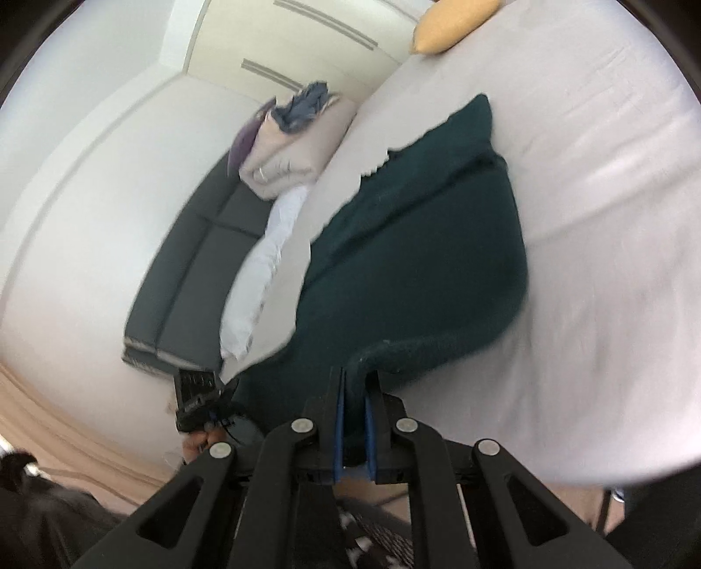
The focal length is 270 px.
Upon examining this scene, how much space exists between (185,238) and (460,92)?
1626 mm

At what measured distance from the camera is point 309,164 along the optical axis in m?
1.237

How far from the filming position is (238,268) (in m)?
1.515

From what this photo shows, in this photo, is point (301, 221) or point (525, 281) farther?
point (301, 221)

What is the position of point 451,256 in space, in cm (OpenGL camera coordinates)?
(8.4, 3.8, -21.5)

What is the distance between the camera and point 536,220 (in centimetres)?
15.5

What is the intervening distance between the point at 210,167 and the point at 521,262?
221.8 centimetres

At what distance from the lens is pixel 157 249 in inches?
55.34

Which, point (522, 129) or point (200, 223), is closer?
point (522, 129)

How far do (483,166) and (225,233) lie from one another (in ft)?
5.436

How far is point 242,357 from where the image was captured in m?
0.986

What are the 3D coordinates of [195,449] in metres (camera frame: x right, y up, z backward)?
(-0.211, -0.199, -0.282)

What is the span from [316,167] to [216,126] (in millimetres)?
1414

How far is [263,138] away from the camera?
1.183 metres

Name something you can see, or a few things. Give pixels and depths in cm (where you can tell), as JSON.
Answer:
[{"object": "yellow pillow", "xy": [451, 24]}, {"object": "white bed", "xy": [591, 244]}, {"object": "cloth", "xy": [420, 258], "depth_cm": 26.1}]

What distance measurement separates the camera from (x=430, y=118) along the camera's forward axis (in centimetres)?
40.4

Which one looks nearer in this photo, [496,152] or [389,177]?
[496,152]

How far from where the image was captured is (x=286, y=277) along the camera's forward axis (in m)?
0.885
